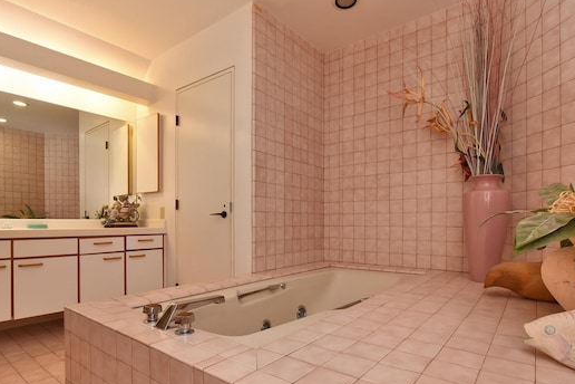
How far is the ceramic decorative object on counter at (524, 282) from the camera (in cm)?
134.9
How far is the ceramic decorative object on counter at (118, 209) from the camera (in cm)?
280.1
